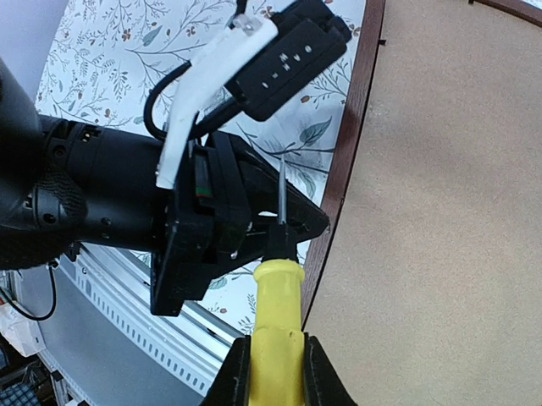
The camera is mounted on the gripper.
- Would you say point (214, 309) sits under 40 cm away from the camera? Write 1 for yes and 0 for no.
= 1
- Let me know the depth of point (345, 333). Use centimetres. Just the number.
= 23.5
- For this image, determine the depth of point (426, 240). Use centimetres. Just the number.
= 20.4
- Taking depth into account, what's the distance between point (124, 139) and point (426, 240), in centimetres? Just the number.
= 21.4
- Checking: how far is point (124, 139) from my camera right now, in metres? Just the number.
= 0.114
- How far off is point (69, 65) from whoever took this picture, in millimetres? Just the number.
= 343
